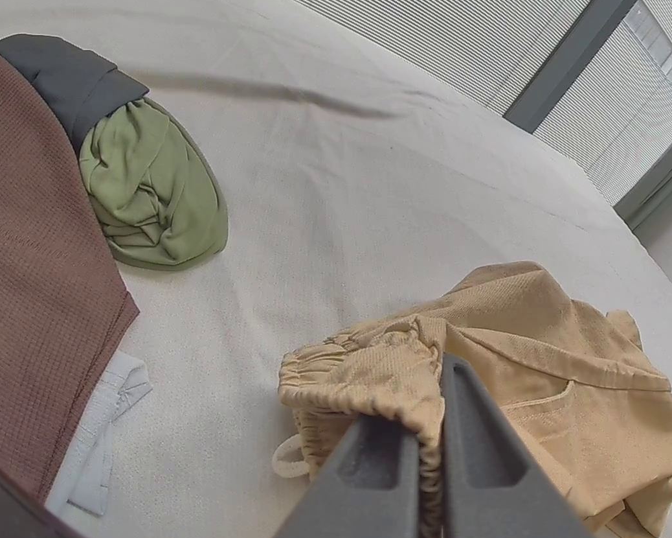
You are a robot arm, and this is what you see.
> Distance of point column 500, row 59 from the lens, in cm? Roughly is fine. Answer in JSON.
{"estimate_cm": 104}
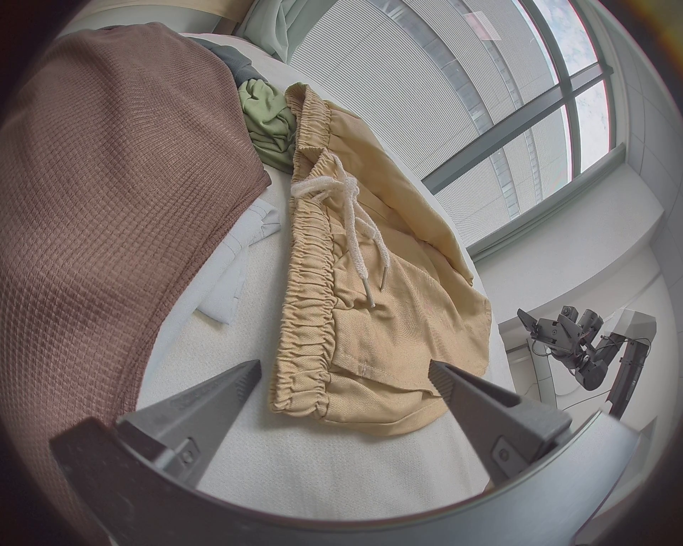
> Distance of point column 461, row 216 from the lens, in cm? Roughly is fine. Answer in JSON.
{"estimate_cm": 148}
